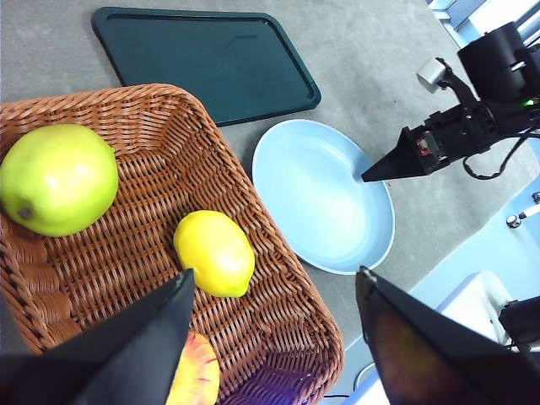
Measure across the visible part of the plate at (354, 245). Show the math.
Real size ≈ 20.1 cm
Edge pixels: (279, 123), (370, 266)
Size in the image = √((370 - 279)² + (266 - 123)²) = 169 px
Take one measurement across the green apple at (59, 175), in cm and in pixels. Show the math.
Real size ≈ 7.8 cm
Edge pixels: (59, 124), (59, 236)
Size in the image = 236 - 124 = 112 px
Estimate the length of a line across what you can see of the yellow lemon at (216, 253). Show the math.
Real size ≈ 7.8 cm
Edge pixels: (185, 215), (246, 290)
Size in the image = √((246 - 185)² + (290 - 215)²) = 97 px
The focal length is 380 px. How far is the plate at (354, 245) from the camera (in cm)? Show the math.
Depth = focal length · real size / size in the image = 380 · 20.1 / 169 = 45.2 cm
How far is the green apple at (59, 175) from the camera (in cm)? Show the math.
Depth = focal length · real size / size in the image = 380 · 7.8 / 112 = 26.5 cm
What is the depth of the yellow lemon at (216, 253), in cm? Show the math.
Depth = focal length · real size / size in the image = 380 · 7.8 / 97 = 30.6 cm
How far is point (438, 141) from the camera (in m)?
0.428
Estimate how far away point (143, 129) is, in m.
0.357
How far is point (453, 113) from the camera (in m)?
0.416
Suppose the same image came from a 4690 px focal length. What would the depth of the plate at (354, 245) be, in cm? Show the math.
Depth = focal length · real size / size in the image = 4690 · 20.1 / 169 = 557.8 cm
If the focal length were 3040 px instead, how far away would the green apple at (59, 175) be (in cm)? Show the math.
Depth = focal length · real size / size in the image = 3040 · 7.8 / 112 = 211.7 cm
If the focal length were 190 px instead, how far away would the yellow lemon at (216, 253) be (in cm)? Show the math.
Depth = focal length · real size / size in the image = 190 · 7.8 / 97 = 15.3 cm
